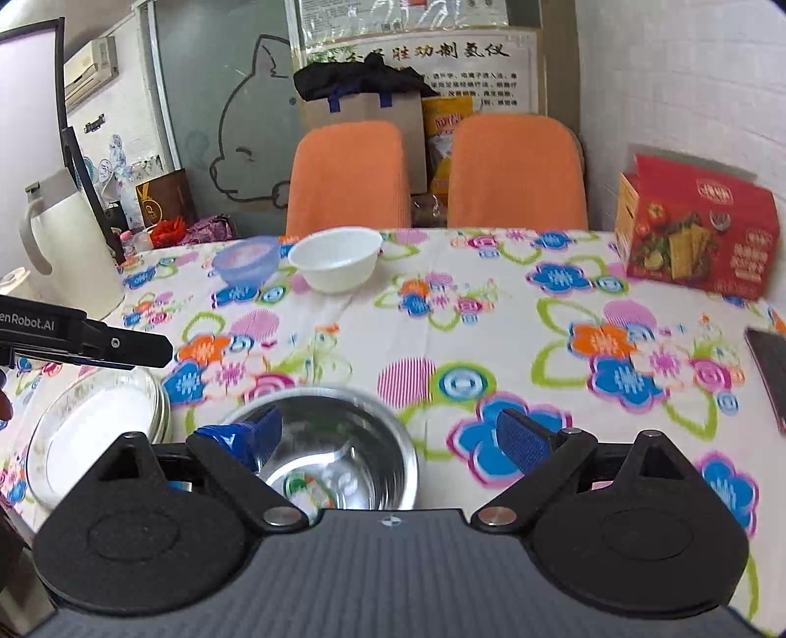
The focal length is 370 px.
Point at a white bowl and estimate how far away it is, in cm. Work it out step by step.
Location: (345, 271)
Edges: (298, 269), (378, 251)
Apparent size = sqrt((378 - 298)^2 + (269 - 251)^2) = 82 px
Real size ≈ 9.3 cm
Depth = focal length * real size / apparent size = 370 * 9.3 / 82 = 42.0 cm
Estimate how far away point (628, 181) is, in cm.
40.0
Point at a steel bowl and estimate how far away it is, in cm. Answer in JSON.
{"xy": [345, 453], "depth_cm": 24.3}
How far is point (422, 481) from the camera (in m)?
0.23
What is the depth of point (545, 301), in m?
0.38
